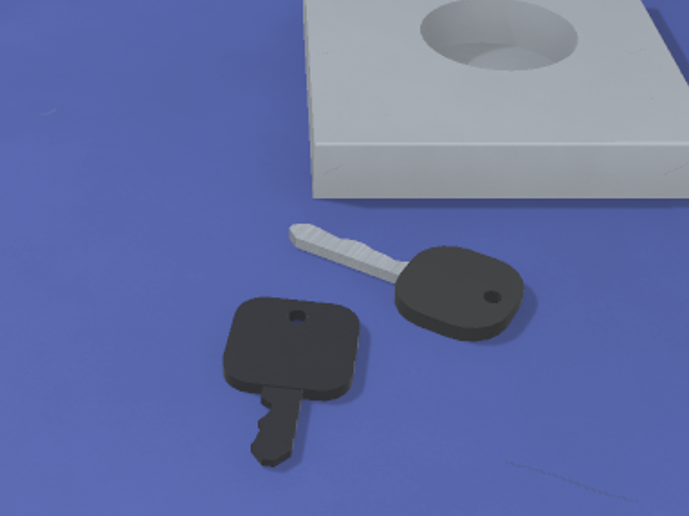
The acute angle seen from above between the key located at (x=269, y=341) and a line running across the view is 84 degrees.
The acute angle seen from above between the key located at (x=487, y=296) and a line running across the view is 28 degrees.
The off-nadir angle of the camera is 52 degrees.
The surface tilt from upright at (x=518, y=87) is 90 degrees.
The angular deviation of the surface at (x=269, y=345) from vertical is 90 degrees.
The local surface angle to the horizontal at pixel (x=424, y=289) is 0 degrees.
